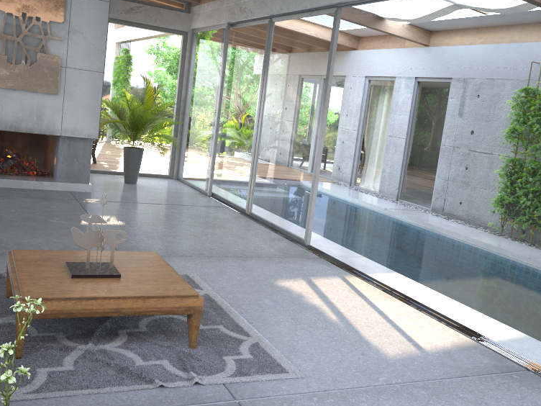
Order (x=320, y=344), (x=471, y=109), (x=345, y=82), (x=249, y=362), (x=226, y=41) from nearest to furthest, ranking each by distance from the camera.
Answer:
(x=249, y=362) < (x=320, y=344) < (x=226, y=41) < (x=471, y=109) < (x=345, y=82)

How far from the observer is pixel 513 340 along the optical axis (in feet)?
16.0

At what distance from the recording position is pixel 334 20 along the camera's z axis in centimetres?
714

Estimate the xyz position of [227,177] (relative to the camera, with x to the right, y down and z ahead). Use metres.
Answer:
(-0.66, -0.39, 9.90)

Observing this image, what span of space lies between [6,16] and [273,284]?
5.44 m

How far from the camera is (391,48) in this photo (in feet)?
43.9

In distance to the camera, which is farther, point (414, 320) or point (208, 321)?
point (414, 320)

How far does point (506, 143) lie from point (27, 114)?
23.2 feet

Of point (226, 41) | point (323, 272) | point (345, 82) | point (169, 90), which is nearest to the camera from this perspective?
point (323, 272)

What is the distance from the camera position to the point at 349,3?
6.76 m

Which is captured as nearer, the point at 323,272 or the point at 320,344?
the point at 320,344

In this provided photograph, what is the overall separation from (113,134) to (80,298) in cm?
817

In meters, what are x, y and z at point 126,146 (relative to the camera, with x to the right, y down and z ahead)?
(-2.38, -0.94, 10.76)

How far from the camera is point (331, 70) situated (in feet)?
23.5

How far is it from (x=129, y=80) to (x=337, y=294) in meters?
7.21

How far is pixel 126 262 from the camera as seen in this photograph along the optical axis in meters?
4.48

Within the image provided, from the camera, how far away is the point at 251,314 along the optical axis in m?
4.77

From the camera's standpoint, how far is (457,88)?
37.0 ft

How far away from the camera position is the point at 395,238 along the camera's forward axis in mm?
8992

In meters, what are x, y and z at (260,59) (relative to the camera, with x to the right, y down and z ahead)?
(-0.13, -2.01, 8.97)

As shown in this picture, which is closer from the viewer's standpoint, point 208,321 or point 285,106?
point 208,321

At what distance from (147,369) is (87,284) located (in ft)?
2.17

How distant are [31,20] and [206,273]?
16.1 ft
